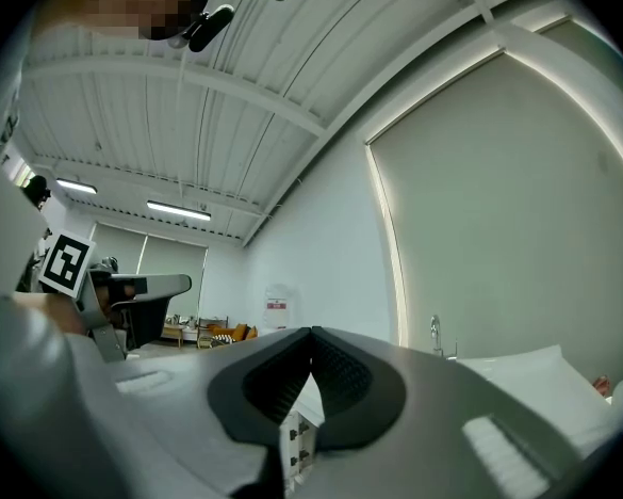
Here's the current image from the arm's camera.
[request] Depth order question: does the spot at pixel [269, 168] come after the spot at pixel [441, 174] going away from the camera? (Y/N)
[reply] Y
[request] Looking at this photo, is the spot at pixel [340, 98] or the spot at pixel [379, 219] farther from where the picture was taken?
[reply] the spot at pixel [340, 98]
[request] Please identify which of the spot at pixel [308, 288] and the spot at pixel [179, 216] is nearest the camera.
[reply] the spot at pixel [308, 288]
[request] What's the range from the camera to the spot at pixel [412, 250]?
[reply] 35.5 inches
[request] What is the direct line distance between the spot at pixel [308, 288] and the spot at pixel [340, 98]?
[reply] 74.2 inches
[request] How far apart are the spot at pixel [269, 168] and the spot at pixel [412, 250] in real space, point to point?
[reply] 81.4 inches
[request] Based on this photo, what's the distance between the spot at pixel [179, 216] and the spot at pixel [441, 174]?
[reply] 183.4 inches
